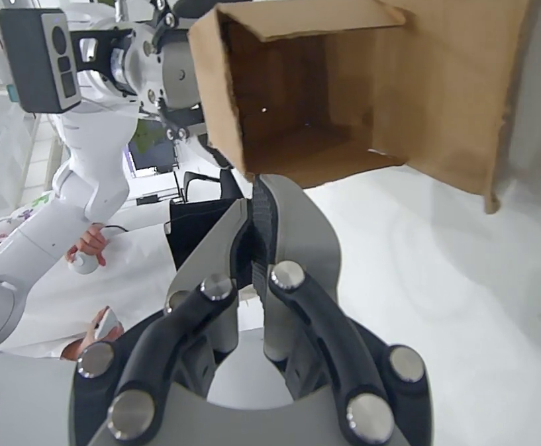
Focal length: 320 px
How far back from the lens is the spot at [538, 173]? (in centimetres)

10.4 centimetres

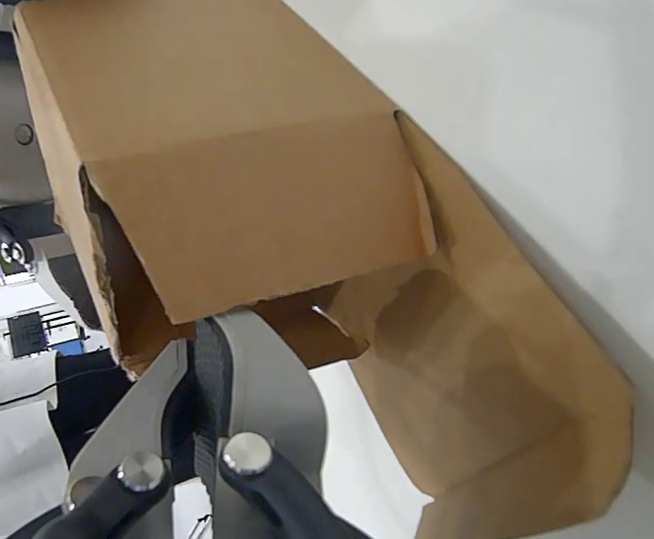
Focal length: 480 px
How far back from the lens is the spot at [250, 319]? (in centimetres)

10.7 centimetres

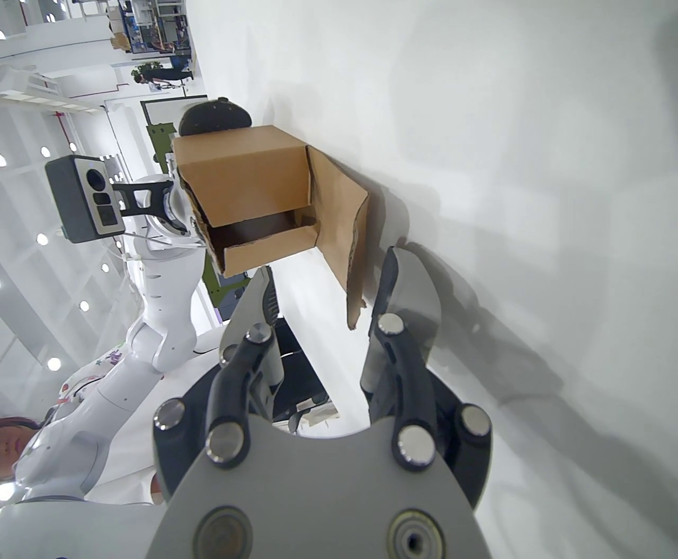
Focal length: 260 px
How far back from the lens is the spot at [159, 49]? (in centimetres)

399.2 centimetres

